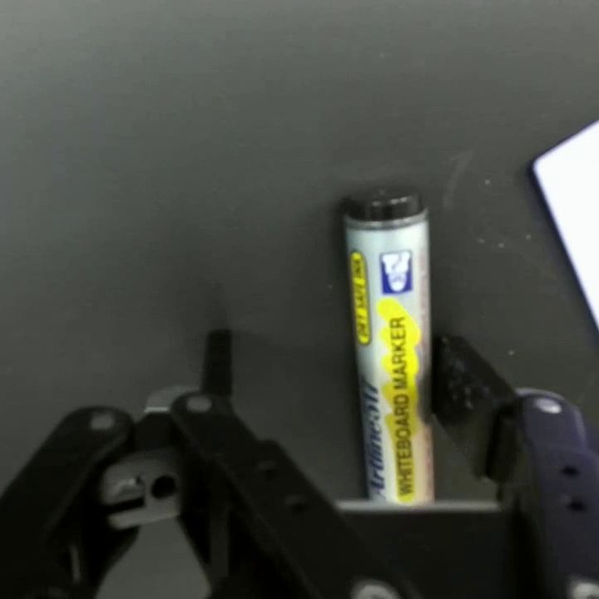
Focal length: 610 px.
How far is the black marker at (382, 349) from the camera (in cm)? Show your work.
True span ≈ 1.8 cm
Edge pixels: (355, 351), (429, 347)
Apparent span = √((429 − 355)² + (351 − 347)²) = 74 px
Distance = focal length × true span ÷ apparent span = 610 × 1.8 ÷ 74 = 14.8 cm
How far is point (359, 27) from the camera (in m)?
0.140
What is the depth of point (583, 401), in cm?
17.8
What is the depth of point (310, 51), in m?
0.142
